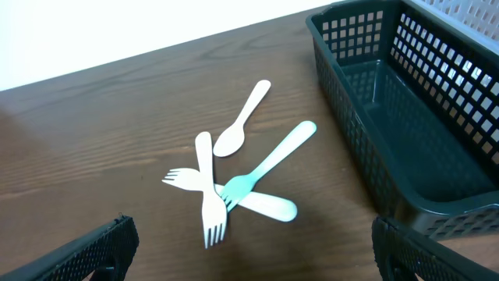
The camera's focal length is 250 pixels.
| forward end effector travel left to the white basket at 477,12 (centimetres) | 29.3 |
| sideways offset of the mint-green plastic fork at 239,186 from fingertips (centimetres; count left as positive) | +1.1 |
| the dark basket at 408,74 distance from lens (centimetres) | 32.1 |
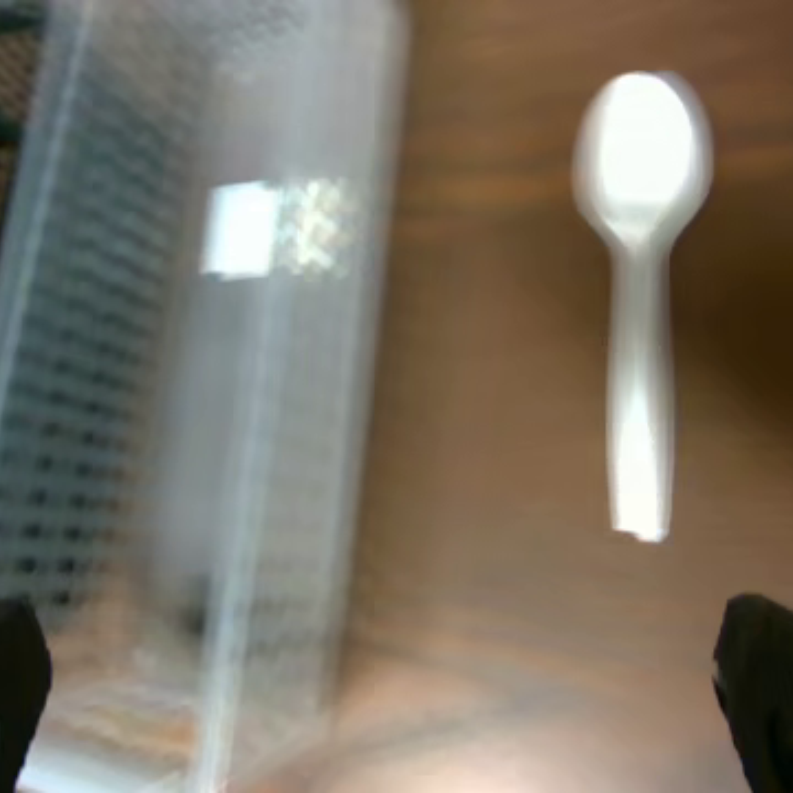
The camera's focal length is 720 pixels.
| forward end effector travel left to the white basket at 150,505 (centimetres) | 20.4 |
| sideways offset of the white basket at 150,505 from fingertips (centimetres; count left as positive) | +10.1 |
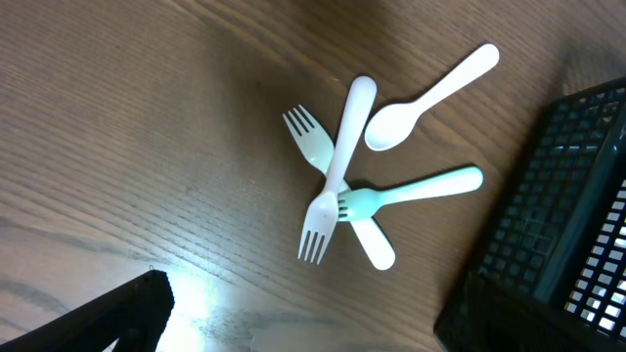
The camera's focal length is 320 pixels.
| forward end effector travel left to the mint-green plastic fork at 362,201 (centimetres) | 15.8 |
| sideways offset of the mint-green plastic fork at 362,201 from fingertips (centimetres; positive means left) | -4.0 |
